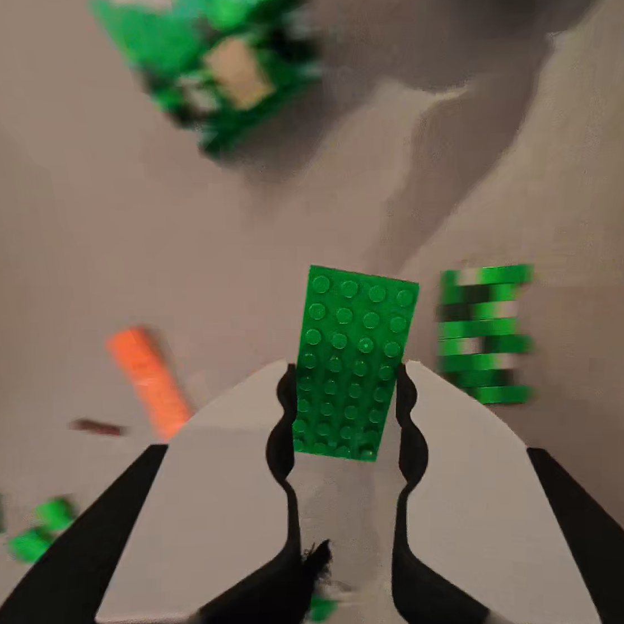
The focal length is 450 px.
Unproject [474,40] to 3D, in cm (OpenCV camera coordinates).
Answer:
(7.4, -11.5, 22.5)

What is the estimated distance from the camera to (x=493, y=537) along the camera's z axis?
0.066 meters

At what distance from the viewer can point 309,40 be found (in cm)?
20.3

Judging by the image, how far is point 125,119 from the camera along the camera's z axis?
0.244m

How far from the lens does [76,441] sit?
23.9 cm

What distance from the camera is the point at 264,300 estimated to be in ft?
0.759

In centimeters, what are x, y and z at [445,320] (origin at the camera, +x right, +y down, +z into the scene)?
(6.5, 0.8, 21.5)

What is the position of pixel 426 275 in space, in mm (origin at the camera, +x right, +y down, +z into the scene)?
(57, -14, 222)

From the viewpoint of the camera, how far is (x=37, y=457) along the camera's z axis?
241 mm

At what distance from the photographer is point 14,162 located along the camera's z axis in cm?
25.0

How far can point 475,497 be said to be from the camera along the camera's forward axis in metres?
0.075

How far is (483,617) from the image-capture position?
54mm
